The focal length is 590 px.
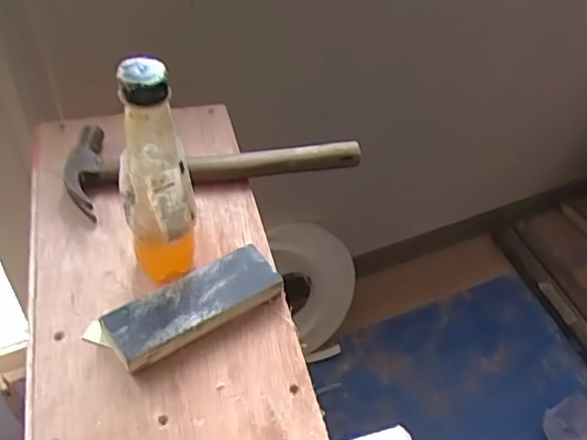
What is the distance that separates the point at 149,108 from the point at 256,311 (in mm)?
196

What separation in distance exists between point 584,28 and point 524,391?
854mm

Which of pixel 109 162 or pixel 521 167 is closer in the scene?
pixel 109 162

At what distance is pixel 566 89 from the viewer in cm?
150.5

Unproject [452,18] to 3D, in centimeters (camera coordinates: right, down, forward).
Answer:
(31.2, -39.5, 115.3)

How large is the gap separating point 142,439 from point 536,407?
117.3cm

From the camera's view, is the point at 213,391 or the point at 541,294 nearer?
the point at 213,391

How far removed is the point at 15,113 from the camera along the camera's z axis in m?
0.773

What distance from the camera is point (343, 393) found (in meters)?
1.283

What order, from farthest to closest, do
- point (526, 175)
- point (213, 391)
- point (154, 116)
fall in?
point (526, 175), point (213, 391), point (154, 116)

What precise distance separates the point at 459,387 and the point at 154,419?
1.072m

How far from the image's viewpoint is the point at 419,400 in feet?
4.213

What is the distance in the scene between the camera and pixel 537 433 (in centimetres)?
128.7

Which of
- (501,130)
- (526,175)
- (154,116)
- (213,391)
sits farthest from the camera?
(526,175)

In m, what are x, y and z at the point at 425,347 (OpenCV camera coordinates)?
(0.316, 0.307, 1.417)

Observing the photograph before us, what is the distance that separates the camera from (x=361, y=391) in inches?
50.83

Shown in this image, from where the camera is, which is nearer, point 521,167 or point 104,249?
point 104,249

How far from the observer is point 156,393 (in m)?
0.431

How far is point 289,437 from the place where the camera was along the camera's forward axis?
0.419m

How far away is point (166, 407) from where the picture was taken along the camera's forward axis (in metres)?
0.423

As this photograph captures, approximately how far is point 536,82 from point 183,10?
106.9cm

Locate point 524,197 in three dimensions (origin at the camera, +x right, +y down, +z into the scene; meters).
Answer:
(0.670, -0.066, 1.709)

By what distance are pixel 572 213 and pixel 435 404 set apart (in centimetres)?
90.3
